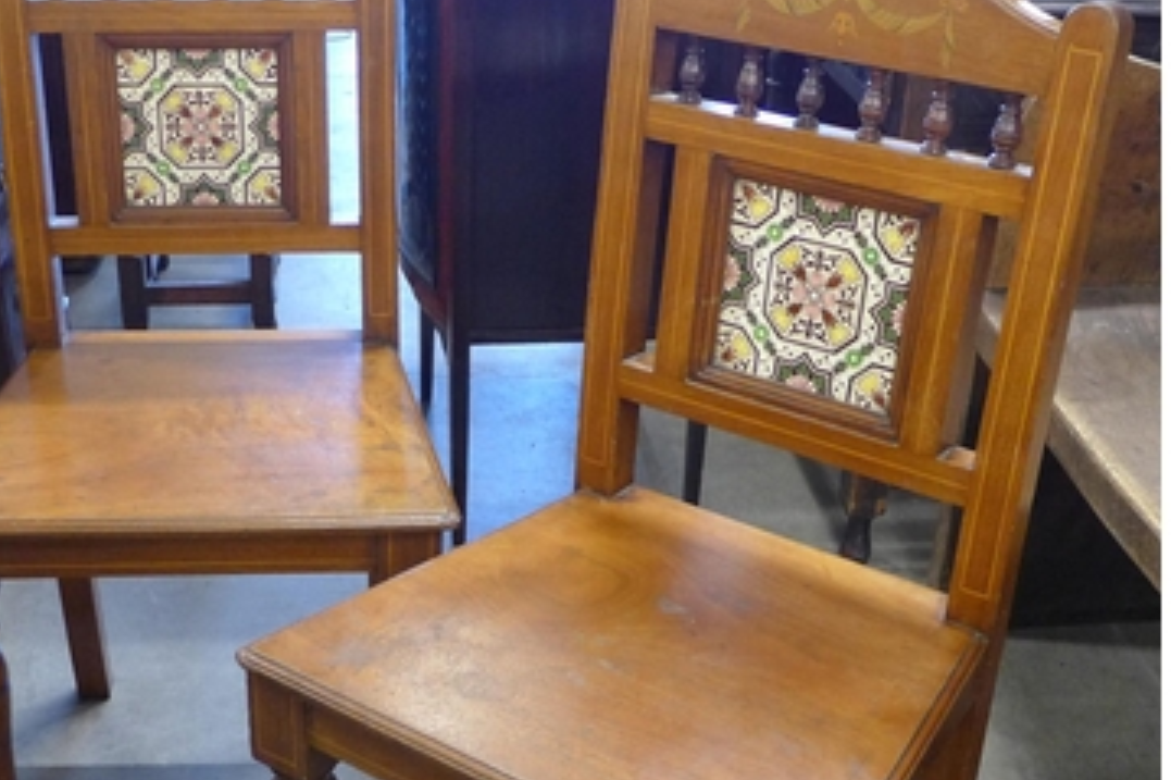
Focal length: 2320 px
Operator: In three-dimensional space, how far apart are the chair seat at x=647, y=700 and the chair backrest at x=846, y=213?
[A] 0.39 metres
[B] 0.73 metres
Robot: A
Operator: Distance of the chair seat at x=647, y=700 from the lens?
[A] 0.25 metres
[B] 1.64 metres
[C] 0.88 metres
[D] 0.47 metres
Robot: B
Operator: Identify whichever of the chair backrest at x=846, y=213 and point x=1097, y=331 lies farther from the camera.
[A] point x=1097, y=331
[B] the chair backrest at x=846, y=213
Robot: A
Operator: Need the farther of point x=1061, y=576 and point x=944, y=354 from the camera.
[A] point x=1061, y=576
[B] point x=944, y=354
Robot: A
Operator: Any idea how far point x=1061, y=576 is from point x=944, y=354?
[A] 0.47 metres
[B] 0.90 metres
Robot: B
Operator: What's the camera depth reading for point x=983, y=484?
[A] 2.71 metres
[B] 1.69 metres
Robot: B
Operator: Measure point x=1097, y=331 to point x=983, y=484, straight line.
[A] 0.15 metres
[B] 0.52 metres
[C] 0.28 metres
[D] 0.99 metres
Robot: B
